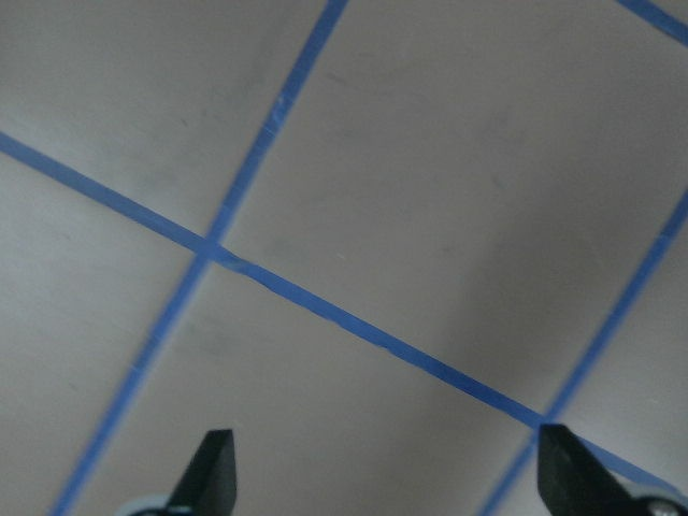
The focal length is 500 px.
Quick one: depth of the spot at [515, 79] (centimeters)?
28.4 centimetres
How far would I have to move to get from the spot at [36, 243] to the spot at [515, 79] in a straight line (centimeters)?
29.1 centimetres
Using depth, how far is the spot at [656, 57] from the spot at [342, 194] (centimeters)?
19.7 centimetres
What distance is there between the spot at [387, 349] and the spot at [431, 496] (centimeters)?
10.2 centimetres
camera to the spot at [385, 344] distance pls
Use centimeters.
30.4 centimetres
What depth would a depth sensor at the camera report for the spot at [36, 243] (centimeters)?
28.7 centimetres
